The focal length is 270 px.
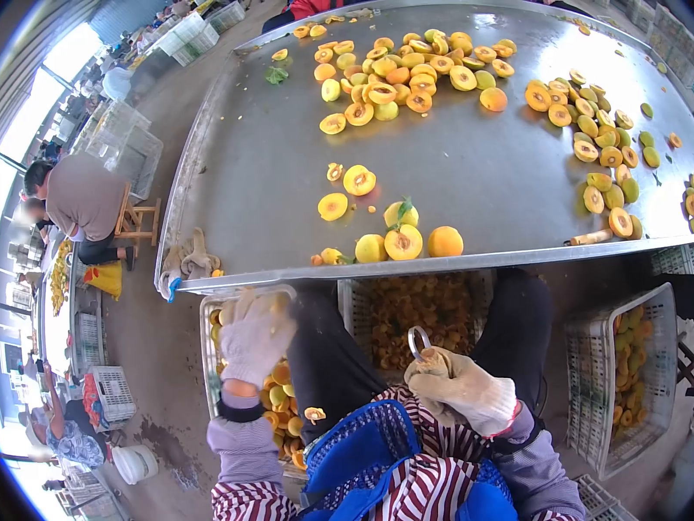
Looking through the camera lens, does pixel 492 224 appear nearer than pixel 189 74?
Yes

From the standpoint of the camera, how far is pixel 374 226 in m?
0.502

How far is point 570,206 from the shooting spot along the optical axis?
384mm

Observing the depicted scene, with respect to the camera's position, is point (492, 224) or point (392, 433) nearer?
point (392, 433)

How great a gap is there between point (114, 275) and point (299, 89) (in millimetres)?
1605

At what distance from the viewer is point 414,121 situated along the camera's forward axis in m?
0.536

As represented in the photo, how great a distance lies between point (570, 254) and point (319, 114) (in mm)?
649

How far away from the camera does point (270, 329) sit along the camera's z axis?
371 mm

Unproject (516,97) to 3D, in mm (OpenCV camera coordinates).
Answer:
(411, -403, 464)

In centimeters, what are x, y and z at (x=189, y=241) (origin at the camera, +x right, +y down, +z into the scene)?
(-42.4, -5.0, 62.8)

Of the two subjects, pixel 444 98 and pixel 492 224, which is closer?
pixel 492 224

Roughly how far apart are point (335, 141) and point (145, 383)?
1612mm

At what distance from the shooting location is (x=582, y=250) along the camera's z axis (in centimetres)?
31.9

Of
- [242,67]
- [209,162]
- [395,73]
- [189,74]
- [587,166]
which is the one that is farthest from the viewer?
[189,74]

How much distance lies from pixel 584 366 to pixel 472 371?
2.229 feet

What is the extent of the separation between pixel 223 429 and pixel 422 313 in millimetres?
640

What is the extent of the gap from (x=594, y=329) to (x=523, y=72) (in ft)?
2.458

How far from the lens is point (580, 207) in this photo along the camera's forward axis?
0.376 meters

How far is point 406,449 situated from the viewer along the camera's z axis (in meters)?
0.292

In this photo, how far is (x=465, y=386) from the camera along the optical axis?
0.746 feet

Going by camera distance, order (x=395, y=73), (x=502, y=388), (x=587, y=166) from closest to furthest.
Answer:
(x=502, y=388) → (x=587, y=166) → (x=395, y=73)

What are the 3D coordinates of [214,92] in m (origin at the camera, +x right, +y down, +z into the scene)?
(-0.545, -0.678, 0.819)

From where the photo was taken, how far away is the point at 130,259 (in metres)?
1.276
